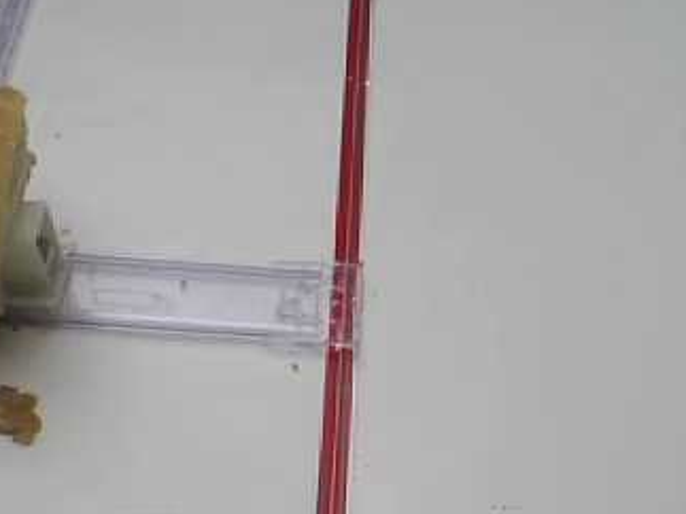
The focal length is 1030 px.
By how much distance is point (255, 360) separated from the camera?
390 millimetres

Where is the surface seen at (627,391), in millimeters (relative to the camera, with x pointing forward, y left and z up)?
(391, -107, -51)

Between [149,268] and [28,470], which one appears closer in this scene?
[28,470]

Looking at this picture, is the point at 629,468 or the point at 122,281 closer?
the point at 629,468

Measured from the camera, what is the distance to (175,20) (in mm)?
503

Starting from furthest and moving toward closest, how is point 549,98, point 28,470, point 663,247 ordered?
1. point 549,98
2. point 663,247
3. point 28,470

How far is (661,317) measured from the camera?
0.413 metres

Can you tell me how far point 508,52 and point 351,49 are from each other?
0.246ft

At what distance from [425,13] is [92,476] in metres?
0.282

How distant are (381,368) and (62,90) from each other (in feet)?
0.655

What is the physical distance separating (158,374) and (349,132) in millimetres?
147

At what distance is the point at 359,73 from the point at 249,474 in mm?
210

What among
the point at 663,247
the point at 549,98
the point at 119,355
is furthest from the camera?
the point at 549,98

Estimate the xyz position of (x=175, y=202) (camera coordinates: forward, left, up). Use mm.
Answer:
(434, 70, 23)

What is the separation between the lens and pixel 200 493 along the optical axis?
355mm

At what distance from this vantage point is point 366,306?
1.338 feet

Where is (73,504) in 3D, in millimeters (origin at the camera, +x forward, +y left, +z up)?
(350, 92, -85)

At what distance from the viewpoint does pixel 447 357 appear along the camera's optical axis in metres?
0.396

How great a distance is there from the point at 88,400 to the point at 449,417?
0.133 meters

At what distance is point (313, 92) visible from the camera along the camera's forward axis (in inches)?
18.86

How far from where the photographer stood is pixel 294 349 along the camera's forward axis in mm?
394

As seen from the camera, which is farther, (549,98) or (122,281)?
(549,98)

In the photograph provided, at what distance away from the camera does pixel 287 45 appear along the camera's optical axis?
49.7 cm
